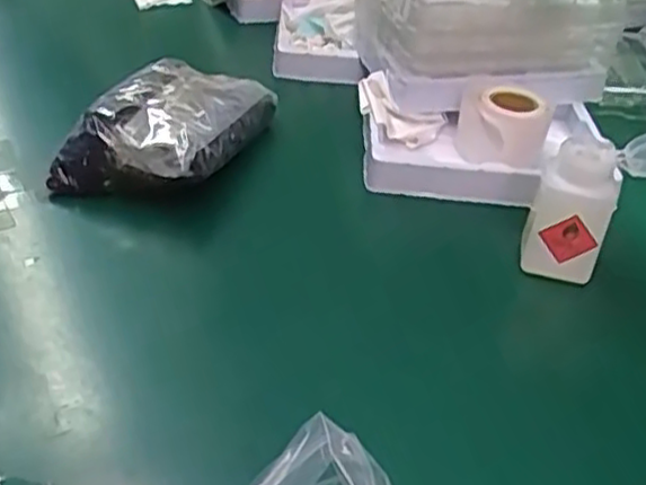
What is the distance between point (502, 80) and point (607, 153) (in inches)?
8.82

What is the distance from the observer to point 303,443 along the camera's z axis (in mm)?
324

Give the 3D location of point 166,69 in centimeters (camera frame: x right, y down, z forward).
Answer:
(-14.3, -15.8, 70.7)

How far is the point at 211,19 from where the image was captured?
3.322ft

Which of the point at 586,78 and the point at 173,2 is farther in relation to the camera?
the point at 173,2

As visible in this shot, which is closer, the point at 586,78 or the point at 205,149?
the point at 205,149

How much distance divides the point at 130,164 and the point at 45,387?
218 millimetres

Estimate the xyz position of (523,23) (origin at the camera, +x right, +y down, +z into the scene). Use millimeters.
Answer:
(186, -203, 729)

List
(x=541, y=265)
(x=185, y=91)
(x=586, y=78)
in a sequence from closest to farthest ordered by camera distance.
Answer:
(x=541, y=265), (x=185, y=91), (x=586, y=78)

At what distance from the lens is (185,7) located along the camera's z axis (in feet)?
3.333

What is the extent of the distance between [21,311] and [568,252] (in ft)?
1.295

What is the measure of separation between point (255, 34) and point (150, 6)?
0.145m

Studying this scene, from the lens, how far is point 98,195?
645 mm

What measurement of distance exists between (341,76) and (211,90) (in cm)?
20.0

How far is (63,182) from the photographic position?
2.095 ft

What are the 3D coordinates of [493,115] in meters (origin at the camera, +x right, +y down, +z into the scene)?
(0.152, -0.113, 0.700)

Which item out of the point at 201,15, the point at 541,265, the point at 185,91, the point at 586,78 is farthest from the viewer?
the point at 201,15

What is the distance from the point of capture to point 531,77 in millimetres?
771

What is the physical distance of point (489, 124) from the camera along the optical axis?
0.702m

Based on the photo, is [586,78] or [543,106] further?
[586,78]

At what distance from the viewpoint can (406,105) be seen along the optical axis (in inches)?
30.17

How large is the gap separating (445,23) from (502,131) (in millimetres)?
114

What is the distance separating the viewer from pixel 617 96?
0.862 meters
